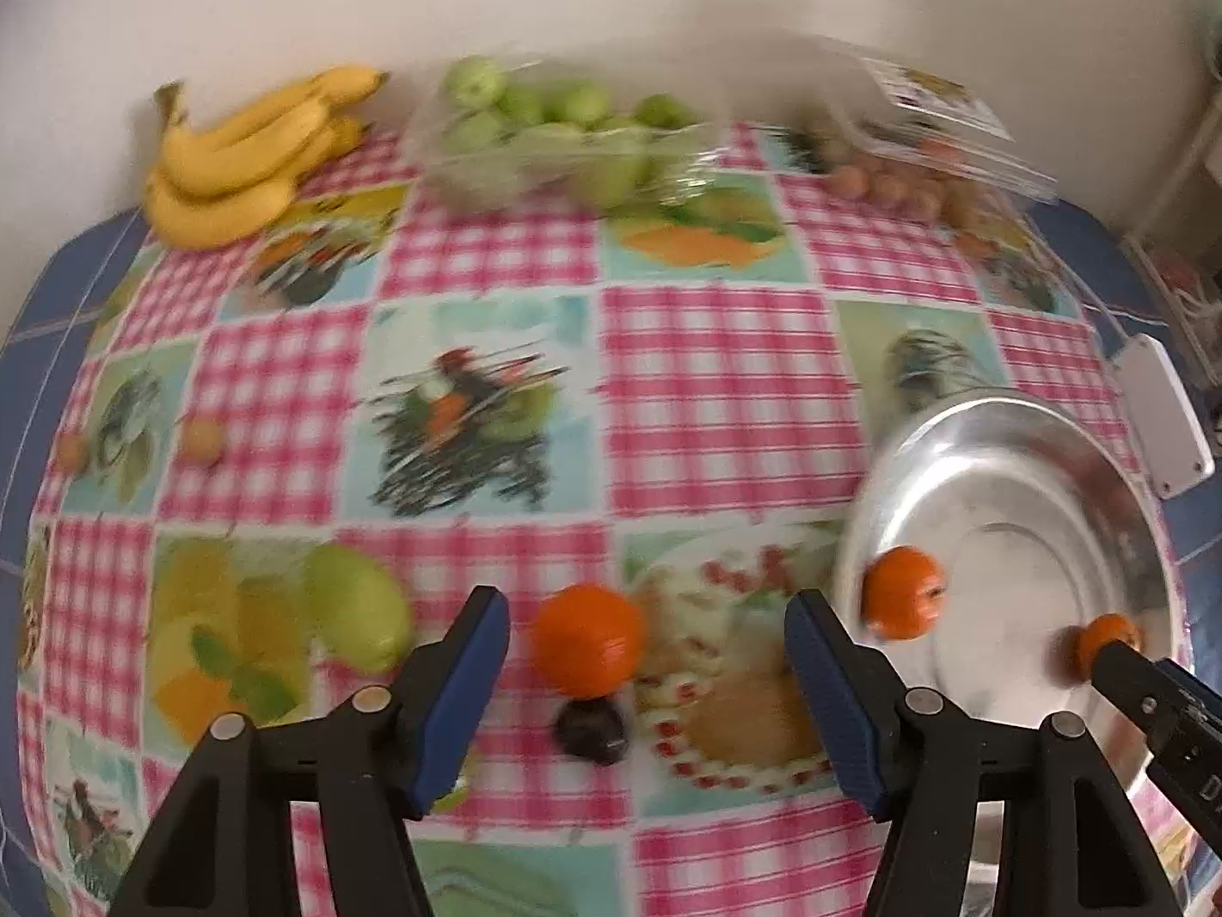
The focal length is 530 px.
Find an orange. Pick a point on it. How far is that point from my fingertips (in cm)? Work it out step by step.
Where the fingertips would meet: pixel (640, 592), depth ≈ 13.1 cm
Orange: pixel (587, 631), depth ≈ 16.1 cm
Forward = object depth - fingertip depth = 16.1 - 13.1 = 3.0 cm
Right of the fingertips ≈ -1.7 cm
Down from the fingertips ≈ 2.1 cm
Total distance = √(forward² + right² + down²) = √(3.0² + (-1.7)² + 2.1²) = 4.0 cm
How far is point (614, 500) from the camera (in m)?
0.219
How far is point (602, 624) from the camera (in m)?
0.163
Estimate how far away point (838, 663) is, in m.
0.086
